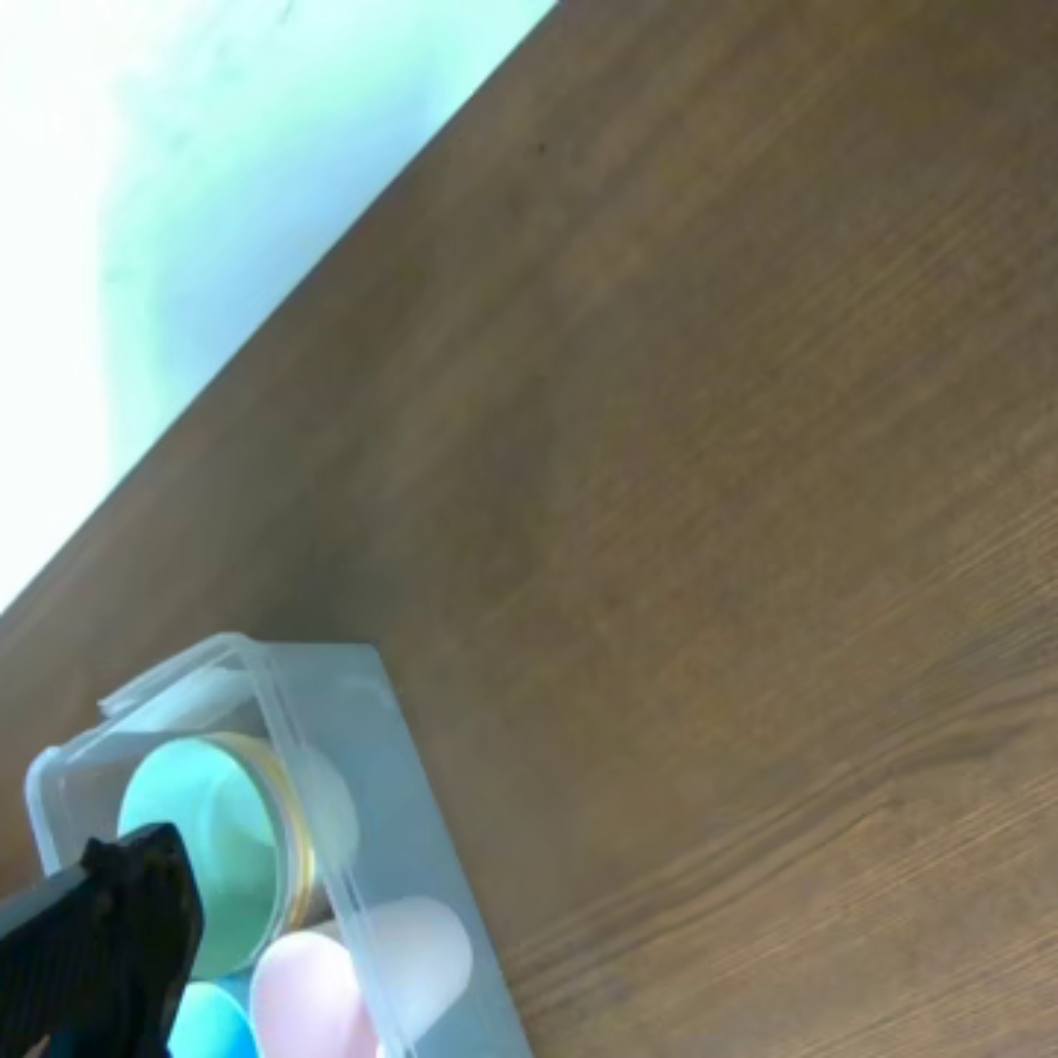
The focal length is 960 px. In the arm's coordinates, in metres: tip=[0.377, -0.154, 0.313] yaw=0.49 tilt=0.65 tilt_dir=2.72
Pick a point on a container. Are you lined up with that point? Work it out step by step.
Container: pixel (298, 695)
Going straight down, the gripper lands at: (995, 666)
Error right in the image ≈ -0.305 m
Error up in the image ≈ -0.020 m
Image right, in the arm's axes = (cos(yaw), sin(yaw)) = (cos(0.49), sin(0.49)) = (0.882, 0.471)
Image up, in the arm's axes = (-sin(yaw), cos(yaw)) = (-0.471, 0.882)
Move = error right · image right + error up · image up = -0.305 · (0.882, 0.471) + (-0.020) · (-0.471, 0.882) = (-0.260, -0.161) m
Goal = tip + move = (0.377, -0.154) + (-0.260, -0.161) = (0.117, -0.315) m
Distance to move = √((-0.260)² + (-0.161)²) = 0.306 m
Lined up (within 0.02 m)? 0.306 ≥ 0.02, so no
